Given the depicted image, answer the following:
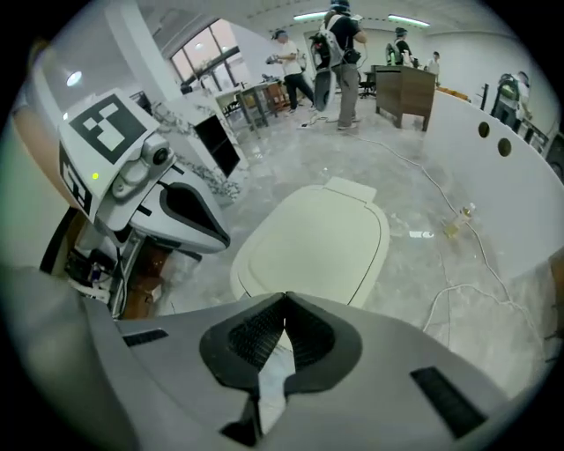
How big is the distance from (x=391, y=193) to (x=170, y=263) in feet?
5.390

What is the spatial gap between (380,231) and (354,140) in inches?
54.40

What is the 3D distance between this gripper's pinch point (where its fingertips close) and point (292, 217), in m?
0.154

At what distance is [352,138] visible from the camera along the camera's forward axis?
1.140 metres

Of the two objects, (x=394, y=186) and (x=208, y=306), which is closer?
(x=208, y=306)

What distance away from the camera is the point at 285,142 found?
145.8cm

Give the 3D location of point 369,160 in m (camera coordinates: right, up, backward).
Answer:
(0.658, 0.526, -0.885)

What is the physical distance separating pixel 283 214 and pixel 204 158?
840 millimetres

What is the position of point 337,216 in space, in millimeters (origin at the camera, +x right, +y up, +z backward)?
(87, 19, -219)

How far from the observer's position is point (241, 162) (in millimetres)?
1112

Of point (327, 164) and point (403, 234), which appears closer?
point (403, 234)

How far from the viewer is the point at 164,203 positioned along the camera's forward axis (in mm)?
104

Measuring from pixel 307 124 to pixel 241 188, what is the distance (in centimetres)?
148.9

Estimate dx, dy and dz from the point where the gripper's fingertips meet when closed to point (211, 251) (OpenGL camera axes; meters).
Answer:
(-0.077, 0.026, -0.031)

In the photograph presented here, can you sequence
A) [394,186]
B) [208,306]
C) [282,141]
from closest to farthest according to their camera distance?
1. [208,306]
2. [394,186]
3. [282,141]

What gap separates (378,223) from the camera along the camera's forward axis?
0.632 ft

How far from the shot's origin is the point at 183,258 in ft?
2.742

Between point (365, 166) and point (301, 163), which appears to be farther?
point (301, 163)

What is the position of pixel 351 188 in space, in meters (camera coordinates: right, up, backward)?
(0.131, 0.078, -0.248)

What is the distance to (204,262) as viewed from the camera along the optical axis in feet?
2.518

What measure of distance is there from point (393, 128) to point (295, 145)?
1.265 m

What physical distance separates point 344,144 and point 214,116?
1.138 metres

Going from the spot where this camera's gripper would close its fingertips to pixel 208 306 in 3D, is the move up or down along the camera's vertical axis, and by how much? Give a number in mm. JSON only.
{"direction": "down", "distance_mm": 376}

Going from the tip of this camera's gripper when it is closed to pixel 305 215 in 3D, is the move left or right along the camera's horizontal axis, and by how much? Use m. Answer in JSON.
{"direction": "right", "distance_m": 0.042}

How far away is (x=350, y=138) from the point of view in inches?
45.17

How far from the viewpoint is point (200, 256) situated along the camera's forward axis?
0.780 meters

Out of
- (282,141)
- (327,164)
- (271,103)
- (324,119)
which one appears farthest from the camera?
(271,103)
